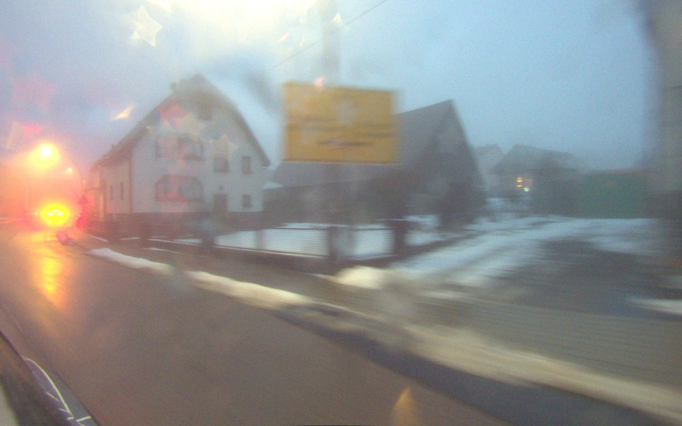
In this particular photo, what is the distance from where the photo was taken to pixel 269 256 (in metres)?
9.34

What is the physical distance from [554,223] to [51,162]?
1676 centimetres

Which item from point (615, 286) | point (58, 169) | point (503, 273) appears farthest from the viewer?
point (503, 273)

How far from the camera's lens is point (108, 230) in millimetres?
20650

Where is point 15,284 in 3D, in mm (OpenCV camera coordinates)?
(-7282, 1607, 8069)

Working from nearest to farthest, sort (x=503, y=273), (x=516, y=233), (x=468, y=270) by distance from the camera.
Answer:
1. (x=503, y=273)
2. (x=468, y=270)
3. (x=516, y=233)

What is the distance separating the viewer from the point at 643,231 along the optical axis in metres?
10.6

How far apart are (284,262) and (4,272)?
8377 mm

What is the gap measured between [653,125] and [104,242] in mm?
24822

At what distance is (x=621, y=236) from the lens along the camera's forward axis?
10.5 m

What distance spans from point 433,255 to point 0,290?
9.96 m

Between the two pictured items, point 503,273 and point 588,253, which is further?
point 588,253

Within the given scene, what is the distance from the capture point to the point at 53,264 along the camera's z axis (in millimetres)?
11638

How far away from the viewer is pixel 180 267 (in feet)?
32.2

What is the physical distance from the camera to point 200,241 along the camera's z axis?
1189 centimetres

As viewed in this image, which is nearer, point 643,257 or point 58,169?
point 58,169

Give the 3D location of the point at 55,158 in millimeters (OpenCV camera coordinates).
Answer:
(-1705, -317, 2154)

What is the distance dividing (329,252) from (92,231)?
2247 centimetres

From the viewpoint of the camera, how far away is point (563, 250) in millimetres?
8957

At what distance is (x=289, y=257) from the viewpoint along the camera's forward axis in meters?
8.78

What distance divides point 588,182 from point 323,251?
15.9 meters

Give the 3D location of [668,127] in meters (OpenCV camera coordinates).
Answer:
(8.35, -2.04, 8.89)

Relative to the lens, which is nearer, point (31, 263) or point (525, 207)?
point (31, 263)
